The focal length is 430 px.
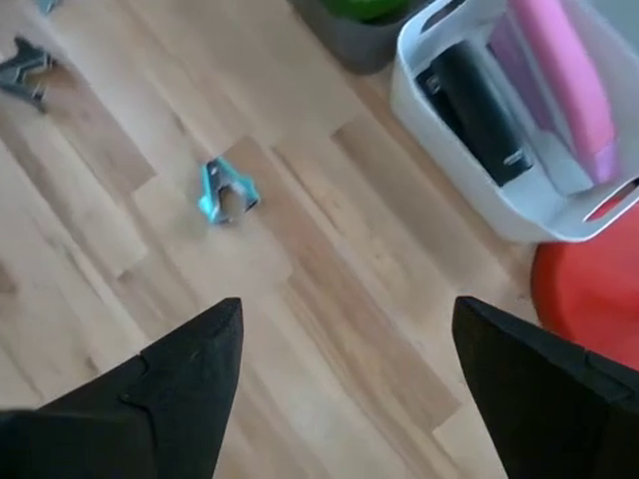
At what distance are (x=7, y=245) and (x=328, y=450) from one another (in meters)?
0.311

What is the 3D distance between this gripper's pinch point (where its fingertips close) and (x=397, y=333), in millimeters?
259

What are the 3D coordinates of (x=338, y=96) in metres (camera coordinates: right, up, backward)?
(0.017, 0.126, -0.381)

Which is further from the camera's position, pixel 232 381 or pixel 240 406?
pixel 240 406

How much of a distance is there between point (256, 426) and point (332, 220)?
178 mm

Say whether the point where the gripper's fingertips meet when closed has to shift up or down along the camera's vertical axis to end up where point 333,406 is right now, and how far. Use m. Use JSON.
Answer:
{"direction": "down", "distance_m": 0.115}

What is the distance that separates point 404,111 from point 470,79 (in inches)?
2.23

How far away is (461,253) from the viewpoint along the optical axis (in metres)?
0.367

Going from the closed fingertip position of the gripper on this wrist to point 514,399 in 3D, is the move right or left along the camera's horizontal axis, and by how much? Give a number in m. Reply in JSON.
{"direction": "right", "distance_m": 0.028}

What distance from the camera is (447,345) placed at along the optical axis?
1.167 feet

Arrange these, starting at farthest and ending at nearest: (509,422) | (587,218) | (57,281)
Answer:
(57,281), (587,218), (509,422)

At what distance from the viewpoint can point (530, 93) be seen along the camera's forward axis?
347mm

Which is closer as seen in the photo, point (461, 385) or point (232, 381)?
point (232, 381)

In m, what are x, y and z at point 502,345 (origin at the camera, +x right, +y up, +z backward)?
(0.036, -0.021, -0.084)

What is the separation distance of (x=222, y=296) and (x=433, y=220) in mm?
188

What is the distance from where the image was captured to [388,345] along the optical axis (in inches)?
13.91

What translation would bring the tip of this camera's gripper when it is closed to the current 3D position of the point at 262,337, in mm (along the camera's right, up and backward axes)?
(-55, -61, -240)

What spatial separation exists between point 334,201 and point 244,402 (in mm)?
180

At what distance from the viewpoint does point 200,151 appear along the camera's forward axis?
36.8 centimetres

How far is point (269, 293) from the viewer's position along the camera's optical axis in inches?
13.96

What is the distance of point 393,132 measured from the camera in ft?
1.242

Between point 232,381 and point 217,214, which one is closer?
point 232,381

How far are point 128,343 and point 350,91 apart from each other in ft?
0.934

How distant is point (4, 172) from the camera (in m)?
0.358

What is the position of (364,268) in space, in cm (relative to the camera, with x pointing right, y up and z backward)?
(3.7, -2.4, -36.1)

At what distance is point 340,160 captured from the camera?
1.223 feet

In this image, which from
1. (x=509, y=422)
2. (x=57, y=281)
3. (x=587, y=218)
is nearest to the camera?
(x=509, y=422)
